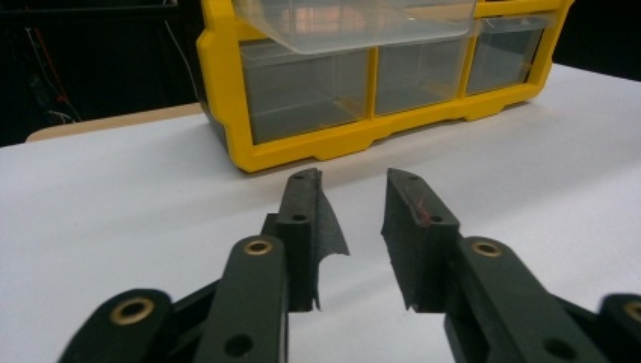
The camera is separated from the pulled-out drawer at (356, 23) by 16.9 cm.
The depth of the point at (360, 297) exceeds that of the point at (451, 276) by 10.5 cm.
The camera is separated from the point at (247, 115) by 24.8 cm.
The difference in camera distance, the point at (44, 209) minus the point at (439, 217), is 16.9 cm.
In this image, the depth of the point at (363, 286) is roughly 18.5 cm.
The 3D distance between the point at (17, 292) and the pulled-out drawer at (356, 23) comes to 23.8 cm.
